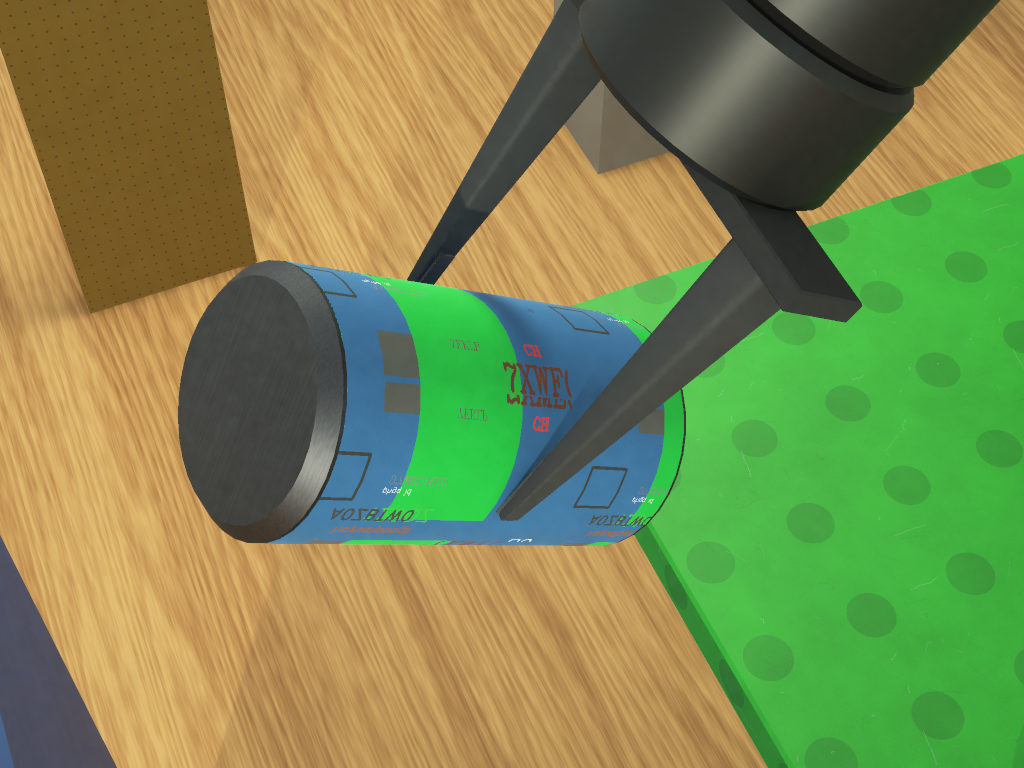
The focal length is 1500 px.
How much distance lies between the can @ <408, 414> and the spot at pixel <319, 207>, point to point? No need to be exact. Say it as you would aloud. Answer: One hundred fifty-seven centimetres
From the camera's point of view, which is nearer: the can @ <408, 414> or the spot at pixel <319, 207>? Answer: The can @ <408, 414>
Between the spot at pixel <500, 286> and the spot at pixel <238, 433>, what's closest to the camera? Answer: The spot at pixel <238, 433>
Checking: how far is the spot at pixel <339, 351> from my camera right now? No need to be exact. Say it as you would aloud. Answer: Thirty-three centimetres
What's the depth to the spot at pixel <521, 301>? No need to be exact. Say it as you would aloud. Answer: Thirty-nine centimetres
